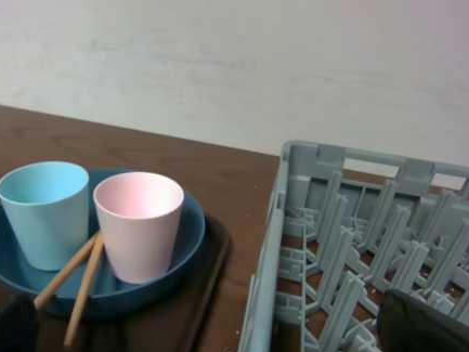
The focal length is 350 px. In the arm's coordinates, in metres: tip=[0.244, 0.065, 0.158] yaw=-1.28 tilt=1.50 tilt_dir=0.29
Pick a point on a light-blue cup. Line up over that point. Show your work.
Light-blue cup: pixel (42, 190)
Where the gripper would land: below the picture
Error right in the picture: about -0.146 m
Error up in the picture: about 0.226 m
Picture right, in the arm's axes = (cos(yaw), sin(yaw)) = (cos(-1.28), sin(-1.28)) = (0.287, -0.958)
Picture up, in the arm's axes = (-sin(yaw), cos(yaw)) = (0.958, 0.287)
Move = error right * picture right + error up * picture up = -0.146 * (0.287, -0.958) + 0.226 * (0.958, 0.287) = (0.175, 0.205) m
Target = tip + move = (0.244, 0.065) + (0.175, 0.205) = (0.419, 0.270) m
Length of the move = sqrt(0.175^2 + 0.205^2) = 0.270 m
Lined up to begin with (within 0.02 m)? 0.270 >= 0.02, so no
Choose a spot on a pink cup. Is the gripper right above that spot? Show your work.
Pink cup: pixel (139, 196)
Where the gripper would land: below the picture
Error right in the picture: about -0.053 m
Error up in the picture: about 0.219 m
Picture right, in the arm's axes = (cos(yaw), sin(yaw)) = (cos(-1.28), sin(-1.28)) = (0.287, -0.958)
Picture up, in the arm's axes = (-sin(yaw), cos(yaw)) = (0.958, 0.287)
Move = error right * picture right + error up * picture up = -0.053 * (0.287, -0.958) + 0.219 * (0.958, 0.287) = (0.195, 0.114) m
Target = tip + move = (0.244, 0.065) + (0.195, 0.114) = (0.439, 0.179) m
Length of the move = sqrt(0.195^2 + 0.114^2) = 0.226 m
Lined up (within 0.02 m)? 0.226 >= 0.02, so no
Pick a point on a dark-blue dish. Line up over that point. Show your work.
Dark-blue dish: pixel (117, 297)
Where the gripper would land: below the picture
Error right in the picture: about -0.057 m
Error up in the picture: about 0.129 m
Picture right, in the arm's axes = (cos(yaw), sin(yaw)) = (cos(-1.28), sin(-1.28)) = (0.287, -0.958)
Picture up, in the arm's axes = (-sin(yaw), cos(yaw)) = (0.958, 0.287)
Move = error right * picture right + error up * picture up = -0.057 * (0.287, -0.958) + 0.129 * (0.958, 0.287) = (0.107, 0.092) m
Target = tip + move = (0.244, 0.065) + (0.107, 0.092) = (0.351, 0.157) m
Length of the move = sqrt(0.107^2 + 0.092^2) = 0.141 m
Lined up to begin with (within 0.02 m)? 0.141 >= 0.02, so no
